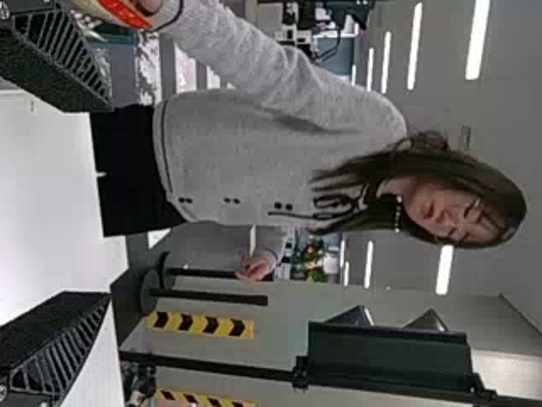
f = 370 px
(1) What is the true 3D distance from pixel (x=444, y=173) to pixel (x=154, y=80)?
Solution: approx. 2.35 m
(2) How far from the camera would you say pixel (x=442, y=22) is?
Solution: approx. 4.71 m
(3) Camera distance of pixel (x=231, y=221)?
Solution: approx. 0.97 m
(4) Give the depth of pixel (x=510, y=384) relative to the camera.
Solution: approx. 2.39 m
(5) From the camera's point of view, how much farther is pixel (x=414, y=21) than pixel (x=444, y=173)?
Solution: approx. 5.11 m
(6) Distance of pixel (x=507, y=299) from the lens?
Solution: approx. 3.01 m
